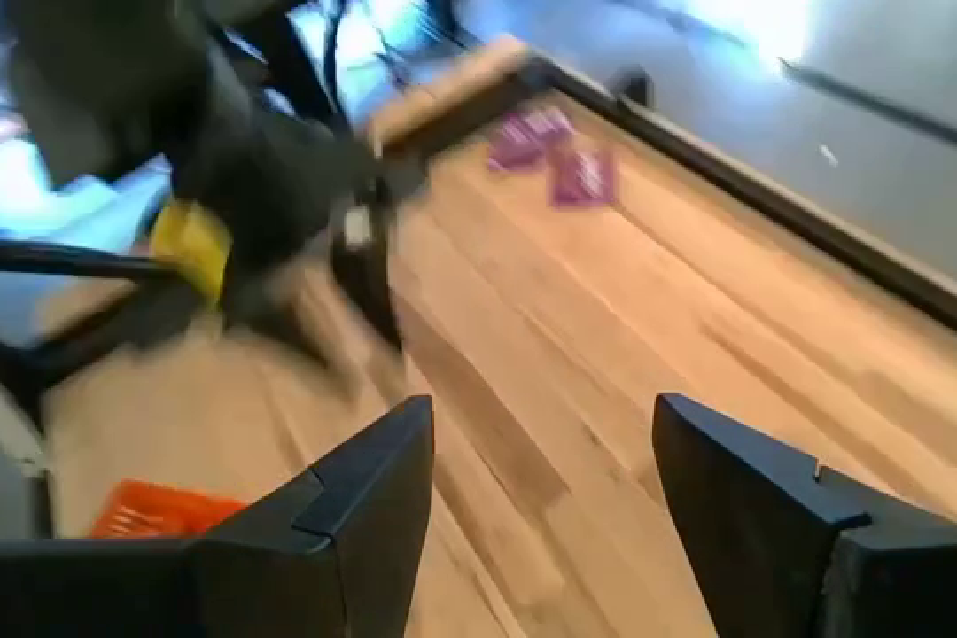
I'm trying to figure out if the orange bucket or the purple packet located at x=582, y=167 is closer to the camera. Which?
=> orange bucket
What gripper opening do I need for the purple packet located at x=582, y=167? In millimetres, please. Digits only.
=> 70
